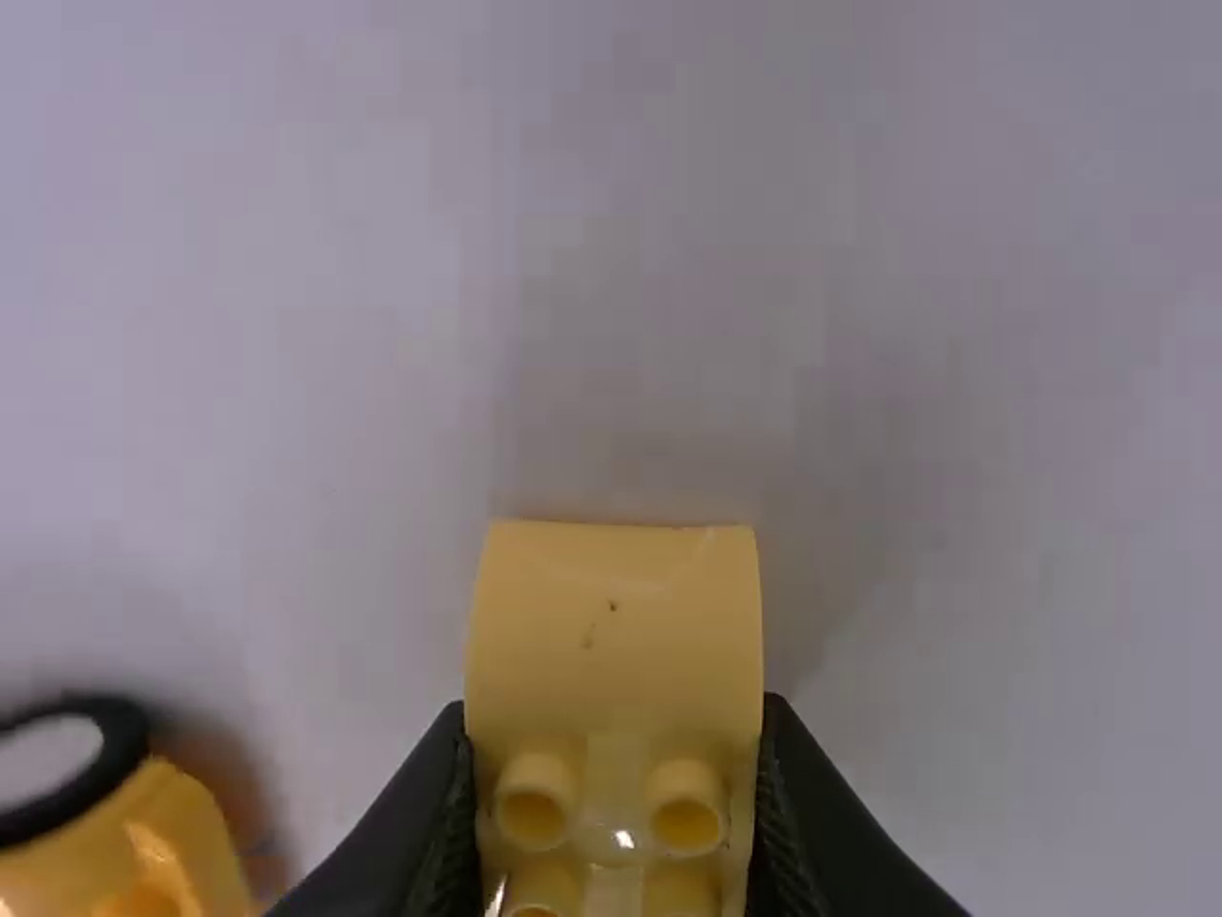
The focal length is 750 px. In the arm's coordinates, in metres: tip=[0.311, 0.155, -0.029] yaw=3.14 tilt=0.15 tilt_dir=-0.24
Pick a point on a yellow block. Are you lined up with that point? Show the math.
Yellow block: pixel (611, 619)
Where the gripper would land: (618, 742)
Gap right in the image ≈ 0.001 m
Gap up in the image ≈ 0.023 m
Image right, in the arm's axes = (cos(yaw), sin(yaw)) = (cos(3.14), sin(3.14)) = (-1.000, 0.002)
Image up, in the arm's axes = (-sin(yaw), cos(yaw)) = (-0.002, -1.000)
Move = gap right × image right + gap up × image up = 0.001 × (-1.000, 0.002) + 0.023 × (-0.002, -1.000) = (-0.001, -0.023) m
Target = tip + move = (0.311, 0.155) + (-0.001, -0.023) = (0.310, 0.132) m
Length of the move = √((-0.001)² + (-0.023)²) = 0.023 m
Lined up (within 0.02 m)? 0.023 ≥ 0.02, so no
